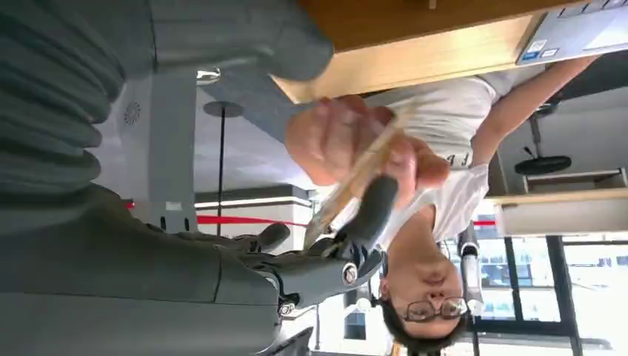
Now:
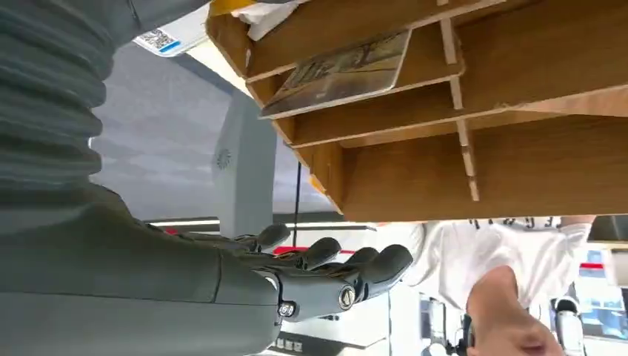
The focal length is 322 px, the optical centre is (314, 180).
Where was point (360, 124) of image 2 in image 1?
out of view
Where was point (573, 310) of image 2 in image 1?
[475, 254]
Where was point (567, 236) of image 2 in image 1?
[475, 175]
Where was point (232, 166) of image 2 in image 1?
[143, 121]
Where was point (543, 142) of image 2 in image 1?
out of view
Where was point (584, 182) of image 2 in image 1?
out of view
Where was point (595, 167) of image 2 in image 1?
out of view
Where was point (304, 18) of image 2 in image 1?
out of view
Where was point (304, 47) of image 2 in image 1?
out of view
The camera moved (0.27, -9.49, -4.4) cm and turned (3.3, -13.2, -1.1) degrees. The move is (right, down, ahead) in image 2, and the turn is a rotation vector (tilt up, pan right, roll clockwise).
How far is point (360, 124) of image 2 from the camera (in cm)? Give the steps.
Same point in image 1: out of view, so can't triangulate
Depth by eye ≈ 18.6 cm
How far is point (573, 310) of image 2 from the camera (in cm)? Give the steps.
Same point in image 1: (475, 254)
Lens distortion: small
With the camera's turn undone = (475, 254) rotated by (-3.3, 13.2, 1.1) degrees = (584, 292)
Parallax in y = 292 - 310 = -18 px
Pixels from centre = 292 - 180 = 112 px
Depth = (focal length × move down - pixels from centre × move ahead) / parallax = (322 × (-9.49) - 112 × (-4.4)) / (-18) = (-3055.78 - (-492.8)) / (-18) = -2562.98 / (-18) = 142.4 cm
